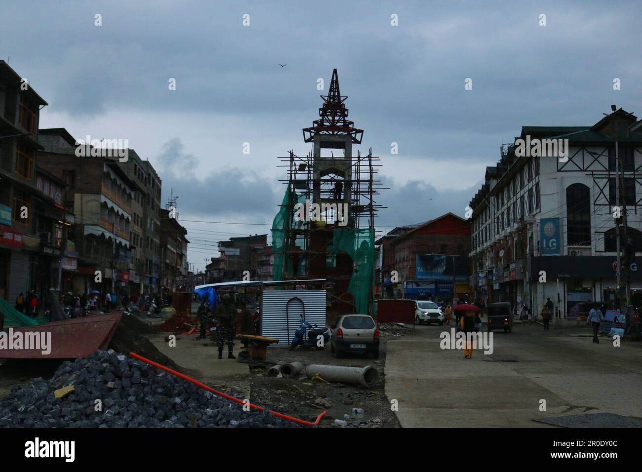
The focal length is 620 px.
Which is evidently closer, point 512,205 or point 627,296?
point 627,296

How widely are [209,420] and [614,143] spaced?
46716 millimetres

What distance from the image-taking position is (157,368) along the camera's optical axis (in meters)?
10.1

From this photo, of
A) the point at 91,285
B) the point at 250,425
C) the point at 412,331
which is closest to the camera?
the point at 250,425

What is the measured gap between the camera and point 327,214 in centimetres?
3681

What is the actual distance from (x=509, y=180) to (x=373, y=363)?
45043mm

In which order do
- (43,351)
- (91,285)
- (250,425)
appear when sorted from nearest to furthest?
1. (250,425)
2. (43,351)
3. (91,285)

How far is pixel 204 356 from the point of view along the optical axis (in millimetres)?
19094

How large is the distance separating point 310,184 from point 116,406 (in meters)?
30.9

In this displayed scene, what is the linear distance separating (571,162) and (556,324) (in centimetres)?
1476

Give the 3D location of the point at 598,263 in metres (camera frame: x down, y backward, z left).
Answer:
(2.08, -46.38, -20.72)

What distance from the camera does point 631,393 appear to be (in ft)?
39.2

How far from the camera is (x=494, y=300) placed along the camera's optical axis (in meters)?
67.6

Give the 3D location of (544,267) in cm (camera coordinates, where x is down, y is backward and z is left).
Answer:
(242, -4716, -1695)

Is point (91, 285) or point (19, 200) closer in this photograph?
point (19, 200)

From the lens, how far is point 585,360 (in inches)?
747

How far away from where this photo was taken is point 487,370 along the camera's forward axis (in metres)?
16.1

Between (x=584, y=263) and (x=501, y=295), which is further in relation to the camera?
(x=501, y=295)

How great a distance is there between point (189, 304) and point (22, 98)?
16.3m

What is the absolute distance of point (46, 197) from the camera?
40.5 m

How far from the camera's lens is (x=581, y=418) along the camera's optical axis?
9258mm

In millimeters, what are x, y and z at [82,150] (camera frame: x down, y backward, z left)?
(-7233, -52781, 20273)

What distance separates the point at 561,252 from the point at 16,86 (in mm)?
39048
